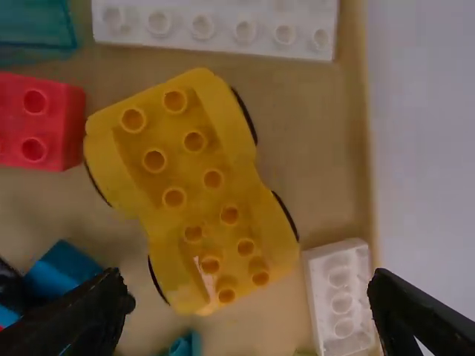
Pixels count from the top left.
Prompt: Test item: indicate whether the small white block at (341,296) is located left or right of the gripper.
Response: Right, that's it.

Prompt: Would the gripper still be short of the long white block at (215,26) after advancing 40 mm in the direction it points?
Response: Yes.

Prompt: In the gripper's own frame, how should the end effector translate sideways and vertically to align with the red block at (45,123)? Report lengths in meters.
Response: To center the red block at (45,123) on the tool axis, the gripper moves 0.070 m left and 0.046 m up.

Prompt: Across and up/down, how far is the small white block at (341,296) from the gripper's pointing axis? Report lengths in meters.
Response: Move the gripper 0.051 m right and 0.049 m down.

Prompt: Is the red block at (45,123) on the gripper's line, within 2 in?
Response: No.

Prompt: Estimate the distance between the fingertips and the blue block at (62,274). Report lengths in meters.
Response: That's about 0.076 m.

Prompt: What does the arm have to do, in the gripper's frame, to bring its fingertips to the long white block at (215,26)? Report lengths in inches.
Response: Measured from the fingertips in the tool frame, the long white block at (215,26) lies 0.5 in left, 3.1 in up and 2.4 in forward.

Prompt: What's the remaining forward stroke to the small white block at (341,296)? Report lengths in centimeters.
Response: Estimated 4.0 cm.

